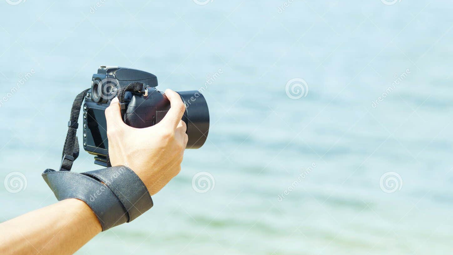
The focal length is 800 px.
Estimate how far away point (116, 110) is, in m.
0.96
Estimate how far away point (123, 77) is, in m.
1.07
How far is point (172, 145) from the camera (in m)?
0.89
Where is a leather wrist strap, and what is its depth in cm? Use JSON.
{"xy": [104, 193], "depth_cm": 83.2}
